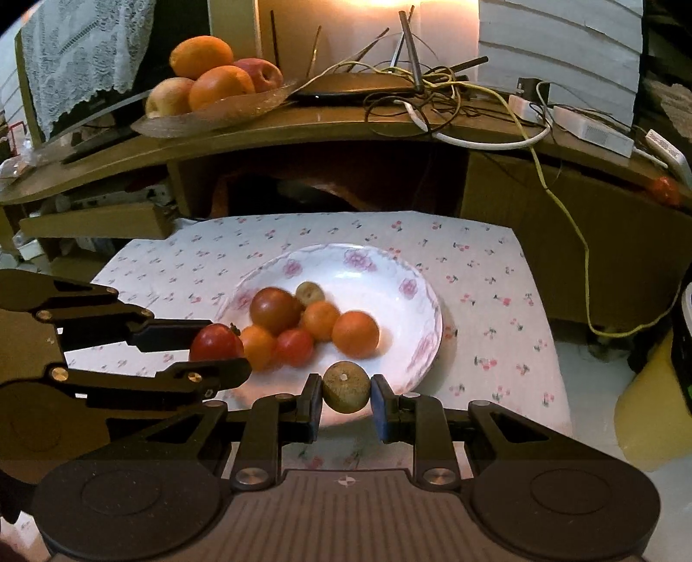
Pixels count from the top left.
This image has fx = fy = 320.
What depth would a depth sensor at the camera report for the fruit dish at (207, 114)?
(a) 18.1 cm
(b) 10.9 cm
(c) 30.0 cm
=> (c) 30.0 cm
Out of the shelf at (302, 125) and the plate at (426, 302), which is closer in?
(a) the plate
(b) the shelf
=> (a) the plate
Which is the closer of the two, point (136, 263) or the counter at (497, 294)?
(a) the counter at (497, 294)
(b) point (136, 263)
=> (a) the counter at (497, 294)
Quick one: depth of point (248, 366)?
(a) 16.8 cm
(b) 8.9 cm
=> (a) 16.8 cm
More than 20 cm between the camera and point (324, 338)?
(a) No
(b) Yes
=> (b) Yes
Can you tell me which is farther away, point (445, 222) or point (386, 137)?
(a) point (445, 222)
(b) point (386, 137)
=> (a) point (445, 222)
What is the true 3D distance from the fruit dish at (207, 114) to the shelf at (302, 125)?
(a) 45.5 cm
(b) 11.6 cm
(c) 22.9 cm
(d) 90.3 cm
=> (b) 11.6 cm
